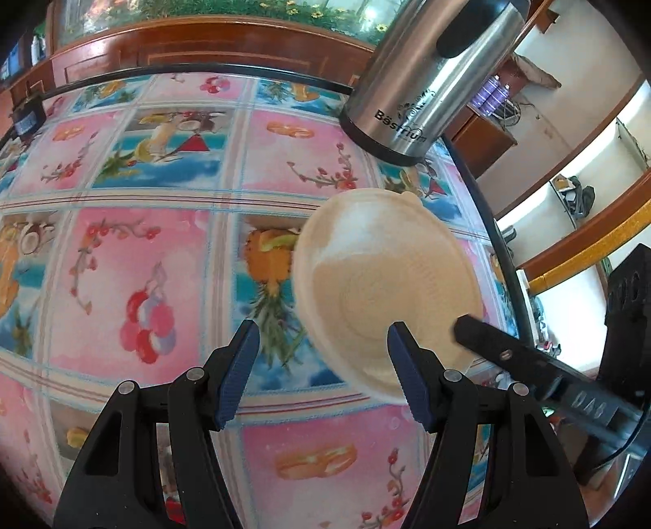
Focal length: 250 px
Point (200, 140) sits 0.199 meters from the camera.
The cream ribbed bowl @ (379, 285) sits 0.195 meters from the camera.
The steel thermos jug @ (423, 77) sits 0.185 meters from the camera.
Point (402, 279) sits 0.205 meters from the camera.
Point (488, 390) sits 0.067 meters from the camera.
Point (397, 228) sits 0.190 meters from the camera.
